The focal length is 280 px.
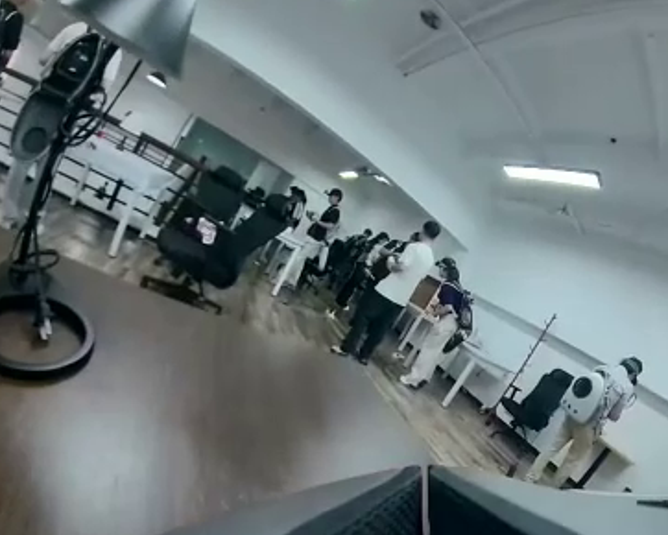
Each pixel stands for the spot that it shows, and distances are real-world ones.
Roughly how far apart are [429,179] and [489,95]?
62.49 inches

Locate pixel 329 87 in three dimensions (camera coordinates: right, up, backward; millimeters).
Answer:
(-163, 2349, -3590)

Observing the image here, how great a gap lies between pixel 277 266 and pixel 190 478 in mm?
5263

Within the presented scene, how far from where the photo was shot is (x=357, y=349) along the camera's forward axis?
316.0 centimetres

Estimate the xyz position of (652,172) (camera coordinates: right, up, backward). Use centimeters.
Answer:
(321.1, 130.5, -179.3)

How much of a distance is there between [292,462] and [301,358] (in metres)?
0.276

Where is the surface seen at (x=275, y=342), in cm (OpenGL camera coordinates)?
(-12.1, -14.6, -56.4)

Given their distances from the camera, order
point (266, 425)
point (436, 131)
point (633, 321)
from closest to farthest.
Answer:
1. point (266, 425)
2. point (633, 321)
3. point (436, 131)

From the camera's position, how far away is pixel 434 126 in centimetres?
414.1

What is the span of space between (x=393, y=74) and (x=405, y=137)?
0.923m

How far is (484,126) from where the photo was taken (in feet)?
11.778

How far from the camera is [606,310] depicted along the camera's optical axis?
2450 mm

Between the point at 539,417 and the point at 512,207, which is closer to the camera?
the point at 539,417

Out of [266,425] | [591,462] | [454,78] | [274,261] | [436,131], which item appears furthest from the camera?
[274,261]

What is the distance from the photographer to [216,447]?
0.250m

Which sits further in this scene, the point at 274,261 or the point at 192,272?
the point at 274,261

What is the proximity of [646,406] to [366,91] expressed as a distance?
5362 mm

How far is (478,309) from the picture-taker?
163.70 inches

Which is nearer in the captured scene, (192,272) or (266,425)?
(266,425)

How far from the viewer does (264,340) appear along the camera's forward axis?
549mm

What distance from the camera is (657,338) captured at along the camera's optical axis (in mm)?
1770

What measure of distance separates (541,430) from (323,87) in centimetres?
517.3

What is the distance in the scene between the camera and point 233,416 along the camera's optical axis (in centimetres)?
30.9
